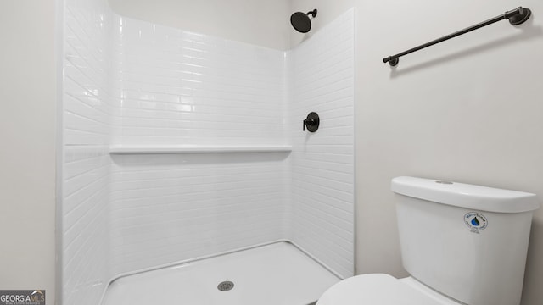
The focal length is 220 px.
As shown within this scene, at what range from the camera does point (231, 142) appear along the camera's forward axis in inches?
66.9

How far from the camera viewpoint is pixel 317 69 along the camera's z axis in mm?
1560

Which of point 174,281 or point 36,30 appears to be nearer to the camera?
point 36,30

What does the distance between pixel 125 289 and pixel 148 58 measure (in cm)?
143

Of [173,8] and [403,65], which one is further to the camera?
[173,8]

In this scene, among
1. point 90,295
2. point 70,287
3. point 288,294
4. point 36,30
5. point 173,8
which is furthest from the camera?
point 173,8

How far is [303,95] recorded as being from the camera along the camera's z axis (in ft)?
5.63

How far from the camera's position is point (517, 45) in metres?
0.69

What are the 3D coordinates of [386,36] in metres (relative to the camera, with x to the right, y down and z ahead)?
(0.57, -0.58, 1.11)

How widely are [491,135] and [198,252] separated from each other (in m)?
1.70

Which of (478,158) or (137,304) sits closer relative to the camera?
(478,158)

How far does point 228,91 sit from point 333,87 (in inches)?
30.2

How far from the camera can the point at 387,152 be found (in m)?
1.11

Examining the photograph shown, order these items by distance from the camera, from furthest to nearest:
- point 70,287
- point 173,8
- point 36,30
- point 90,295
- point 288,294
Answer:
point 173,8 > point 288,294 > point 90,295 > point 70,287 > point 36,30

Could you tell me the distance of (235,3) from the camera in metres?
1.70

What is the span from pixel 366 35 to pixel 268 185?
123 centimetres

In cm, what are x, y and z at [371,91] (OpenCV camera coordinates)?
(53, -32, 119)

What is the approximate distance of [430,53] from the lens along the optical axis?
93 cm

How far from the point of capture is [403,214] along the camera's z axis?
88cm

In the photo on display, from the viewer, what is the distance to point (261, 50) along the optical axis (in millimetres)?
1798

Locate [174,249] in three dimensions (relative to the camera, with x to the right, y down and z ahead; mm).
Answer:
(-667, 667, 1536)

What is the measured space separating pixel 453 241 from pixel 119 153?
5.54ft

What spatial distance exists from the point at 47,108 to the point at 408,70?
1.36m
